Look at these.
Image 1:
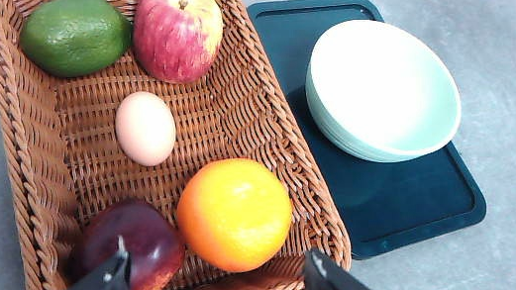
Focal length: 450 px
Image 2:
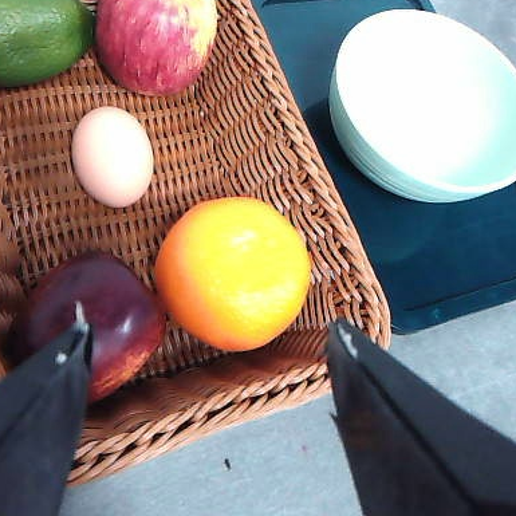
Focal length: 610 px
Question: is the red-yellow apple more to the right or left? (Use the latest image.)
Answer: left

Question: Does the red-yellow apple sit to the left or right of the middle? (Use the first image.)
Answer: left

